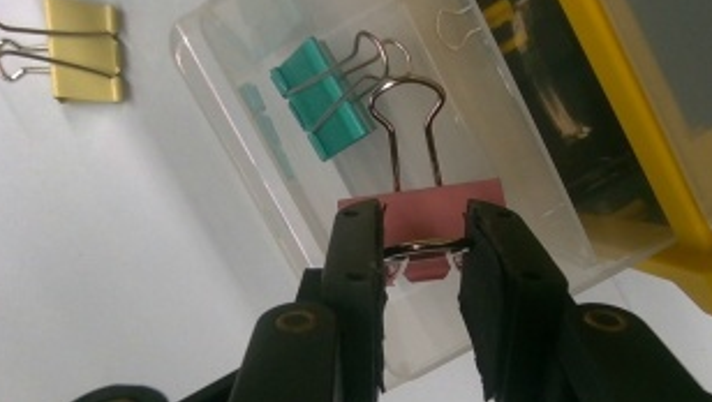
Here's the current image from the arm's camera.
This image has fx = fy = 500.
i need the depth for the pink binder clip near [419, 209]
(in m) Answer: 0.124 metres
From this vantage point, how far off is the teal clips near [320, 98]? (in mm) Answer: 200 millimetres
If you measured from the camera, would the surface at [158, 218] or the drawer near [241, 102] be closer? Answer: The drawer near [241, 102]
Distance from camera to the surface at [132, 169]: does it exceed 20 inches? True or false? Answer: False
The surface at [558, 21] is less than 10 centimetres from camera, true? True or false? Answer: False
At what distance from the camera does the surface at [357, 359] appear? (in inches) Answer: 3.1 inches
